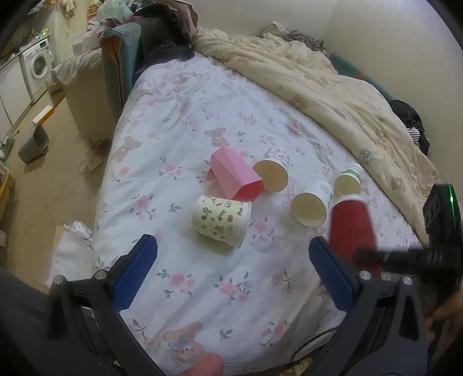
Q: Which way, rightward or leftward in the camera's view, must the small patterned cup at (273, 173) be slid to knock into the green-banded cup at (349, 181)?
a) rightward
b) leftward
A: a
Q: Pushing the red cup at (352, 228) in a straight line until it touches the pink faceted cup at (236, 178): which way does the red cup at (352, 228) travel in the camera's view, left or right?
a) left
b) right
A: a
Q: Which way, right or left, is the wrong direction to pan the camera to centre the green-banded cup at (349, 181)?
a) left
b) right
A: a
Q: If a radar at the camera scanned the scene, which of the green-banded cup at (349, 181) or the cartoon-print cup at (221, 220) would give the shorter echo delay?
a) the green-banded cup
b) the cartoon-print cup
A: b
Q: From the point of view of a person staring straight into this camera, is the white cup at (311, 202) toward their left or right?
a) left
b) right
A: a
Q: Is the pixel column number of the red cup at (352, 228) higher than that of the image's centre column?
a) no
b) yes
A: b
